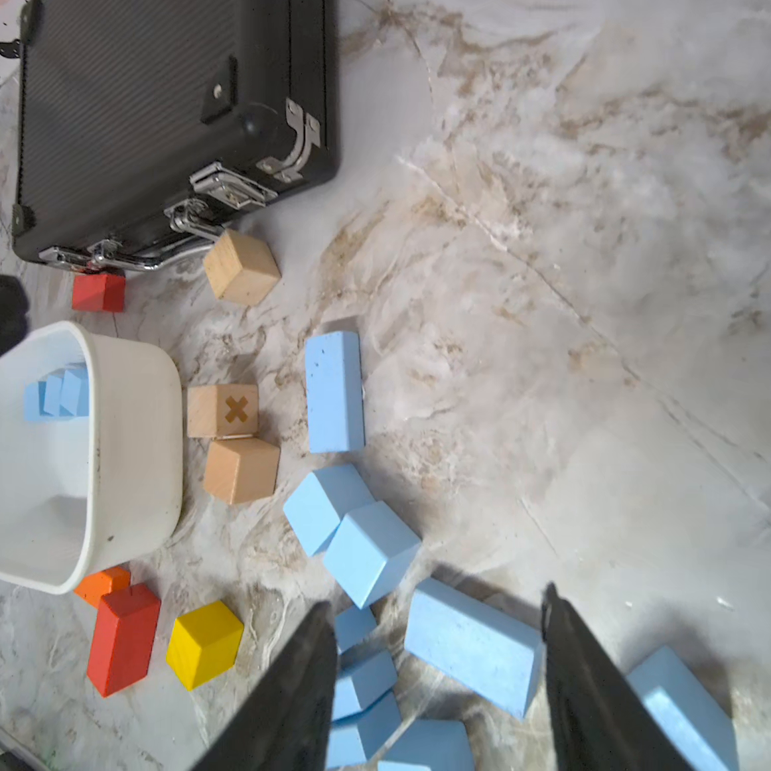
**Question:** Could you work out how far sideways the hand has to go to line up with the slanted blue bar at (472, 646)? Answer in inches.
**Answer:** right 0.5 in

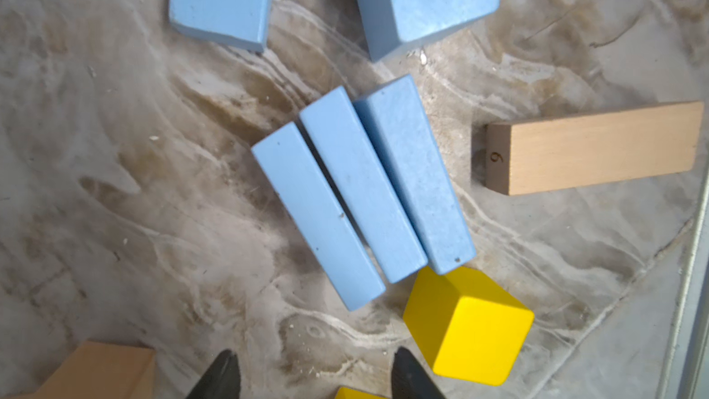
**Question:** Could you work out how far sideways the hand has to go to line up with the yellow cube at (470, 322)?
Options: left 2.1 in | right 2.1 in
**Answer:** right 2.1 in

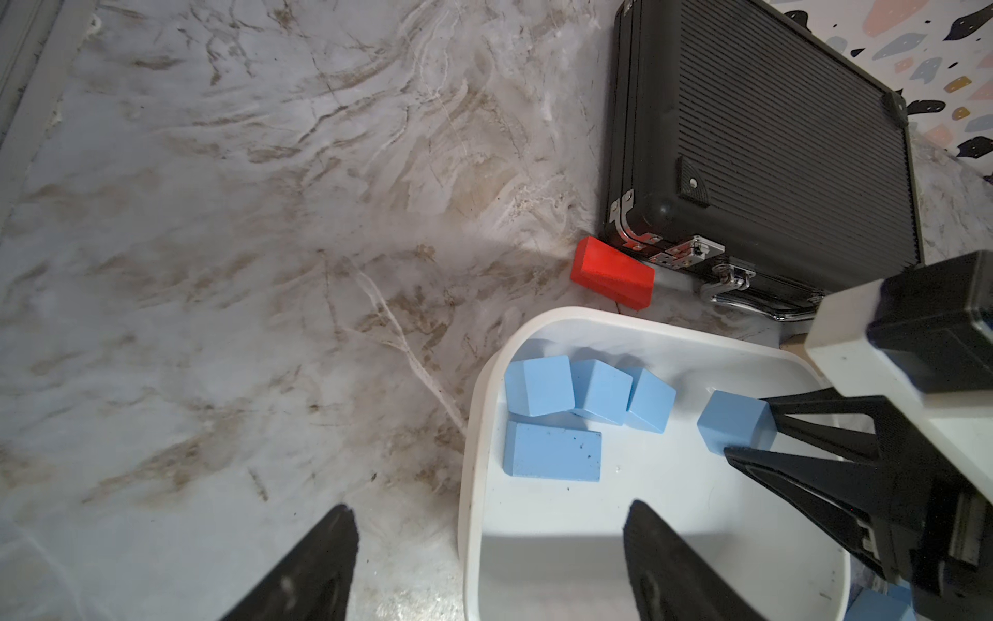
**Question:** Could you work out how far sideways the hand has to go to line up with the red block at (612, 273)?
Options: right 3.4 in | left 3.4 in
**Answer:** right 3.4 in

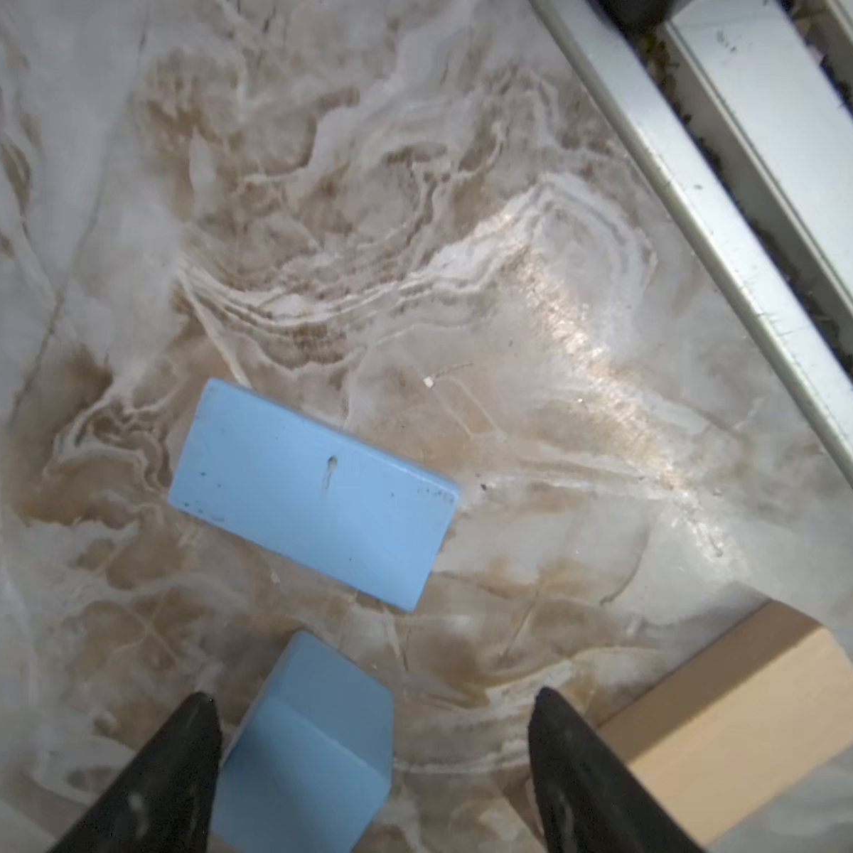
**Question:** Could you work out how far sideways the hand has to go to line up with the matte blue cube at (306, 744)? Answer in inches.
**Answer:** left 0.5 in

